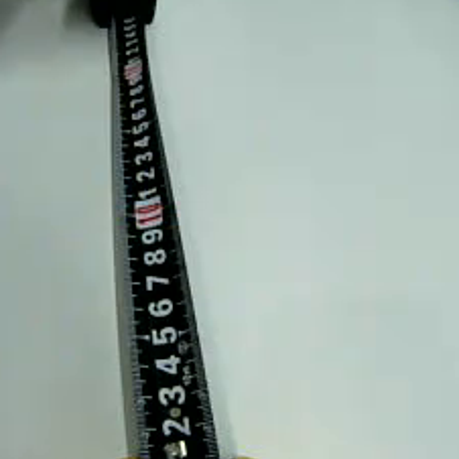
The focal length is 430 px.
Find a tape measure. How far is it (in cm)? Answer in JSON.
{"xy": [177, 451], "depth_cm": 11.8}
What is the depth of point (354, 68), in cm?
23.7
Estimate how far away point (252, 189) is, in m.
0.184
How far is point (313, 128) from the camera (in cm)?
20.6
